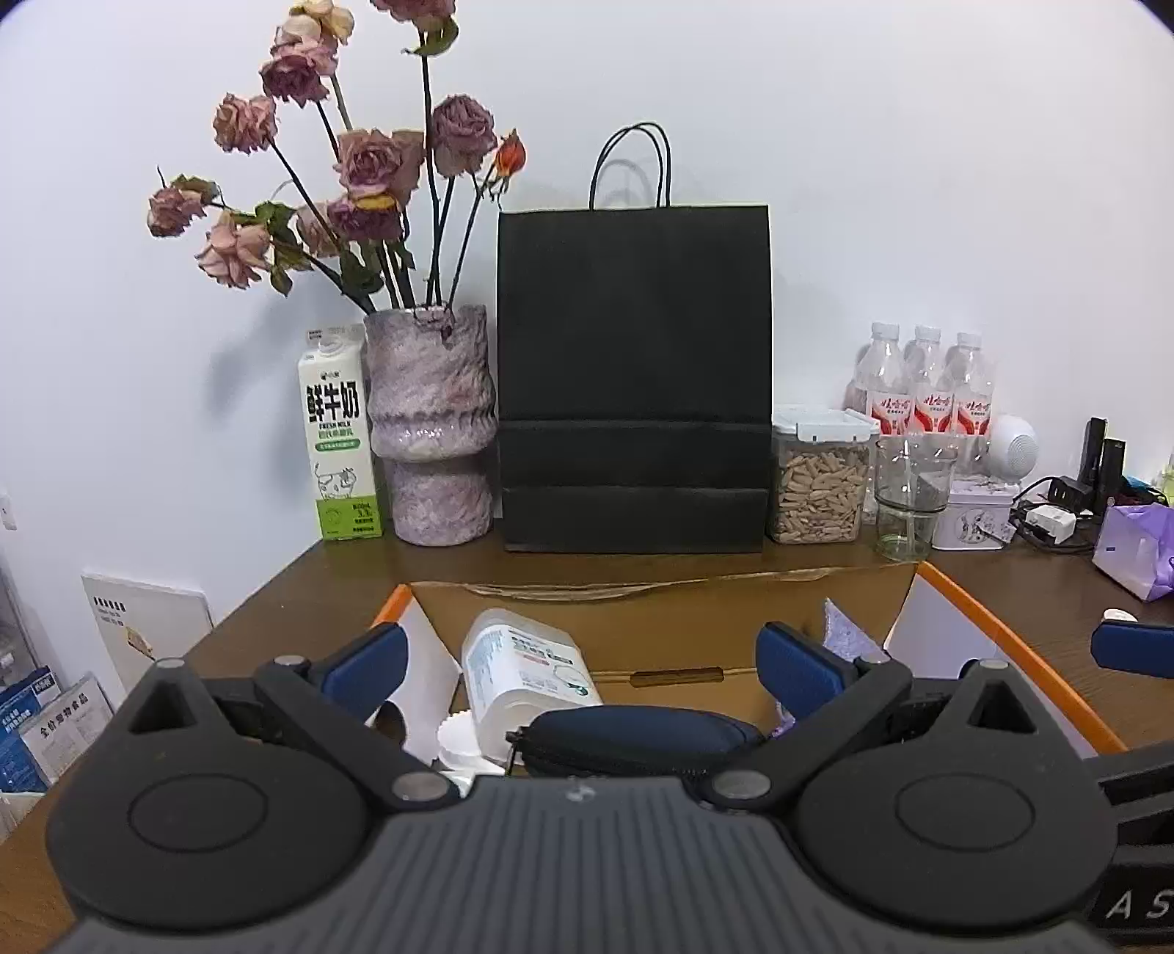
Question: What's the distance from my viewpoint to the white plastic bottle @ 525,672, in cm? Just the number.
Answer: 25.6

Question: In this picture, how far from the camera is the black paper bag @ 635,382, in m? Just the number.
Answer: 0.503

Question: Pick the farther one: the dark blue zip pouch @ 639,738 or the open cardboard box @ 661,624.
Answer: open cardboard box

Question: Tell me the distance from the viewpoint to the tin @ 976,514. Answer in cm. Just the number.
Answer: 48.1

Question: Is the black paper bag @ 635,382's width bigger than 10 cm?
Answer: yes

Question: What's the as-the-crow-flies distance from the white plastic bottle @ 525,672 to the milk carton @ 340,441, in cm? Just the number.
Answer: 41.2

